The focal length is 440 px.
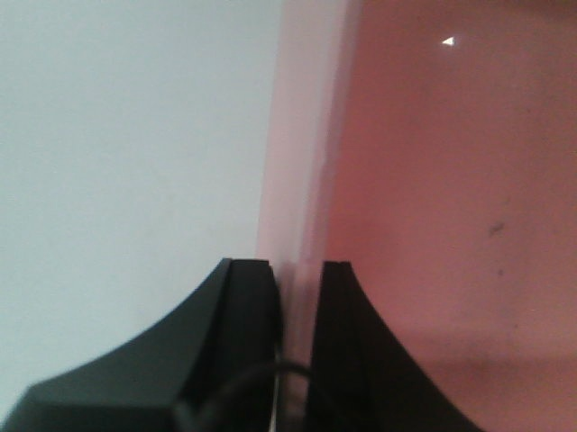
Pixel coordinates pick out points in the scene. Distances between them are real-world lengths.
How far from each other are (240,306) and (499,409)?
0.613ft

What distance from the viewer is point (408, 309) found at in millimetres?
213

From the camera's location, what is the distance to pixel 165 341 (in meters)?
0.076

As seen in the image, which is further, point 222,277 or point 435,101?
point 435,101

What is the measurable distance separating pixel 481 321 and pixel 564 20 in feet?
0.463

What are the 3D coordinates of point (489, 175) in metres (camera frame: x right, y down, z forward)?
(0.096, -0.009, 0.202)

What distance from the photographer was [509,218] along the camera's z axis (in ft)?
0.676

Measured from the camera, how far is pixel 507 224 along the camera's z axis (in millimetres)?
206

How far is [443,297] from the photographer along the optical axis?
0.209 m

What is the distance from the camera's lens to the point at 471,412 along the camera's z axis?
219mm

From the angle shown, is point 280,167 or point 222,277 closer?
point 222,277

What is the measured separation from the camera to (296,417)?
77mm

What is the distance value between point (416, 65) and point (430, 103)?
0.018 meters

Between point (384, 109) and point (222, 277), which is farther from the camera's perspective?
point (384, 109)

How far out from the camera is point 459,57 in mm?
197

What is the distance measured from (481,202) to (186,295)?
14.9 centimetres

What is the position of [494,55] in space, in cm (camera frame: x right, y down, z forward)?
(9.5, -6.2, 19.7)

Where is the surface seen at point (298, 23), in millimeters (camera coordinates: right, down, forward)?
(9, -79, 203)

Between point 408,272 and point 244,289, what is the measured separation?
0.422 ft

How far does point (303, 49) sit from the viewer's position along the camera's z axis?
199mm

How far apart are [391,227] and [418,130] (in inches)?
1.81
